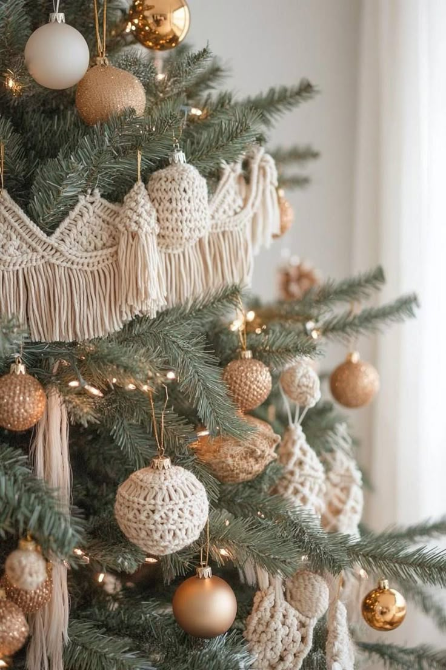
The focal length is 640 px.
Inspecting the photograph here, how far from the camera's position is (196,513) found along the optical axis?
1.96 ft

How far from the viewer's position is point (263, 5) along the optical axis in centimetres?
140

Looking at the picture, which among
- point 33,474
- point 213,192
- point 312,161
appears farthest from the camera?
point 312,161

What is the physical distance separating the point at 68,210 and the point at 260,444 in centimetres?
32

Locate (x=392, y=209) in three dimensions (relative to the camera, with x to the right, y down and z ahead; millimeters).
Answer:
(337, -248, 1271)

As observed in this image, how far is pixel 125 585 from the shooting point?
816 mm

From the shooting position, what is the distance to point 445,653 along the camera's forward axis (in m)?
0.85

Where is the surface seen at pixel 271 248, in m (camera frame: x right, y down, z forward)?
(0.12, -0.21, 1.54)

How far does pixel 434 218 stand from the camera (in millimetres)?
1160

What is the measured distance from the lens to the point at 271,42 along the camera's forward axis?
143 centimetres

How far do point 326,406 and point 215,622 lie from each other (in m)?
0.47

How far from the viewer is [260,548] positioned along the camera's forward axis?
660 millimetres

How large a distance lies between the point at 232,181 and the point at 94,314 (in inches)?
9.2

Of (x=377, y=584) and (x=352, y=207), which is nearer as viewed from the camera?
(x=377, y=584)

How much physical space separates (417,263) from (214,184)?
0.57 m

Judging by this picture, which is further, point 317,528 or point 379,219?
point 379,219

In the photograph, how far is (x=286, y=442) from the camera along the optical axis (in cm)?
81

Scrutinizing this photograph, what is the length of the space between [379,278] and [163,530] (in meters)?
0.51

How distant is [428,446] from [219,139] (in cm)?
73

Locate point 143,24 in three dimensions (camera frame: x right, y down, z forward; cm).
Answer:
(-9, -34, 71)

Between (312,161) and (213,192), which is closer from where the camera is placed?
(213,192)

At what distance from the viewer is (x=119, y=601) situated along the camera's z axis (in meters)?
0.76

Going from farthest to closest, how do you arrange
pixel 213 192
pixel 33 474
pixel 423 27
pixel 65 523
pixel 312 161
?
pixel 312 161
pixel 423 27
pixel 213 192
pixel 33 474
pixel 65 523
